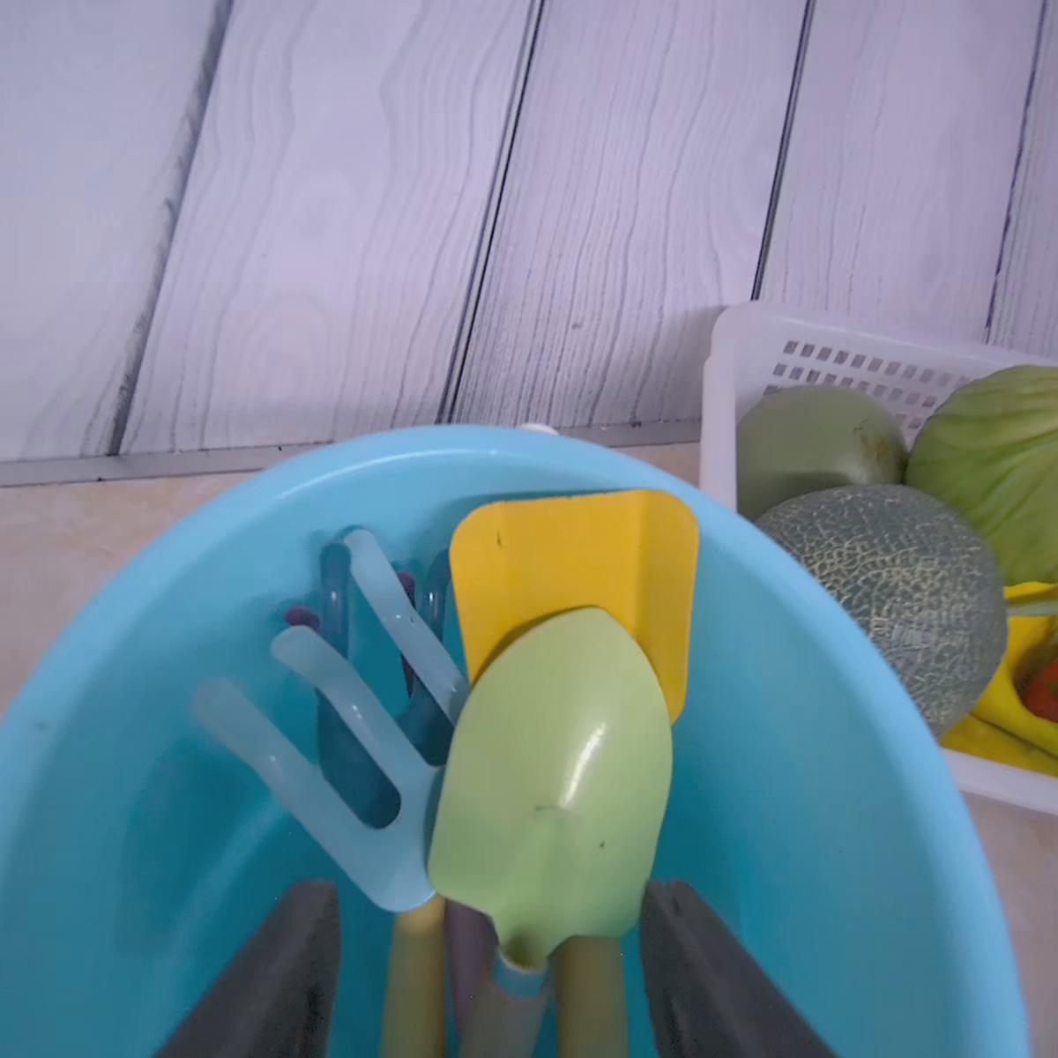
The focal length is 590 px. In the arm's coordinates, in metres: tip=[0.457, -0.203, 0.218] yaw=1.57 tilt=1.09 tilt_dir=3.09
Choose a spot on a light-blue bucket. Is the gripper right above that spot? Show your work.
Light-blue bucket: at (883, 945)
Going straight down, the gripper lands at: (443, 929)
Offset right in the image ≈ 0.097 m
Offset up in the image ≈ -0.005 m
Image right, in the arm's axes = (cos(yaw), sin(yaw)) = (cos(1.57), sin(1.57)) = (0.001, 1.000)
Image up, in the arm's axes = (-sin(yaw), cos(yaw)) = (-1.000, 0.001)
Move = offset right * image right + offset up * image up = 0.097 * (0.001, 1.000) + (-0.005) * (-1.000, 0.001) = (0.005, 0.097) m
Goal = tip + move = (0.457, -0.203) + (0.005, 0.097) = (0.462, -0.106) m
Length of the move = sqrt(0.005^2 + 0.097^2) = 0.097 m
Lined up (within 0.02 m)? 0.097 >= 0.02, so no
